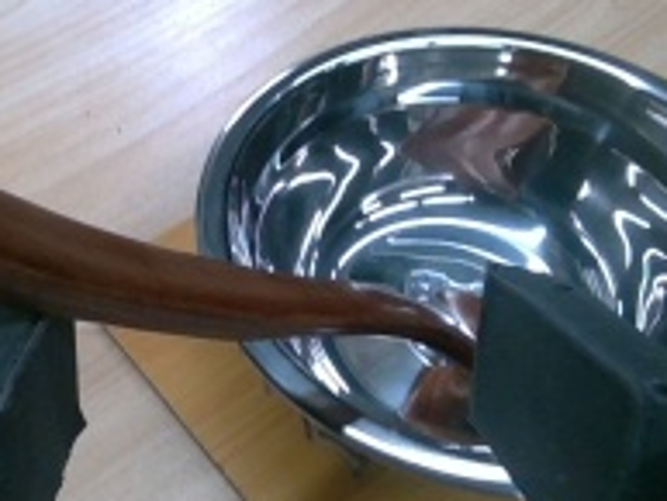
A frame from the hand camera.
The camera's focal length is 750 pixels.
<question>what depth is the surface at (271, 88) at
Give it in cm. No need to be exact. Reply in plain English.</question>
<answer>20 cm.</answer>
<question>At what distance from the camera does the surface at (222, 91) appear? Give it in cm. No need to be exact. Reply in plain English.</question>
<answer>Its depth is about 27 cm.</answer>
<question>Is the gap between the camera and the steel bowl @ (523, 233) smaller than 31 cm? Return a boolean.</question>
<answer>true</answer>
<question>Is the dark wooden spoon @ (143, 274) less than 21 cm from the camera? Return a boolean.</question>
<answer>true</answer>
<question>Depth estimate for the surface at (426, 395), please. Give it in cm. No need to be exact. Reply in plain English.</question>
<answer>Around 20 cm.</answer>
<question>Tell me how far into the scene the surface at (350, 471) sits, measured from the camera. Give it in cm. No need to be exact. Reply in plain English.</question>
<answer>Its depth is about 18 cm.</answer>
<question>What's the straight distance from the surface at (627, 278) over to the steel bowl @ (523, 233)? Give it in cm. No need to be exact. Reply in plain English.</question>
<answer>~3 cm</answer>
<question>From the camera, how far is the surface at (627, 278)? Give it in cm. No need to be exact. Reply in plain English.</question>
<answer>21 cm, roughly.</answer>
